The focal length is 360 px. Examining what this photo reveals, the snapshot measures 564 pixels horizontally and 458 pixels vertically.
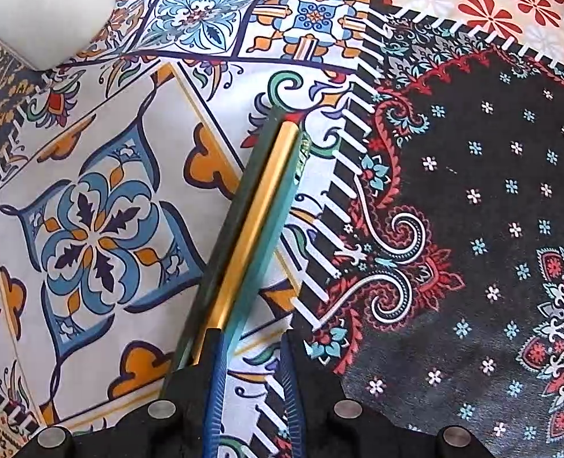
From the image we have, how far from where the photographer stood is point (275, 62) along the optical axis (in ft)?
0.516

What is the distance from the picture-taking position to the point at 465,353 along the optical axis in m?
0.115

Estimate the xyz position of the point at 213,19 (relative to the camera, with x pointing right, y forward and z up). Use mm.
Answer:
(-35, 171, 116)

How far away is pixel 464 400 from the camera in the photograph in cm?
11.0

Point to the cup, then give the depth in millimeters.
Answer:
(32, 4), 136 millimeters

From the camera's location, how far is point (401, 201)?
0.437 feet

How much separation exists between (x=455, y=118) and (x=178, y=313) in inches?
5.63

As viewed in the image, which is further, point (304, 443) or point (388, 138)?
point (388, 138)

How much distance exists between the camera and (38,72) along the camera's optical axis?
0.192 m

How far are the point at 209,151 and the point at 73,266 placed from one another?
84 mm

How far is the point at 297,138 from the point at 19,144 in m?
0.172

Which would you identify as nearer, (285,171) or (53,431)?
(53,431)

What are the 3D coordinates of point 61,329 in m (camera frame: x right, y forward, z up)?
(-0.103, 0.140, -0.046)

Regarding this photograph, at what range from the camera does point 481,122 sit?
0.137m

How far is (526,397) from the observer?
0.106 metres

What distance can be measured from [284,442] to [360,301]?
0.060 meters

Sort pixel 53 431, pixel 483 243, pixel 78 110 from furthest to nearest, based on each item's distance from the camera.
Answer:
pixel 78 110
pixel 483 243
pixel 53 431

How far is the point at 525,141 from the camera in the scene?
0.132m
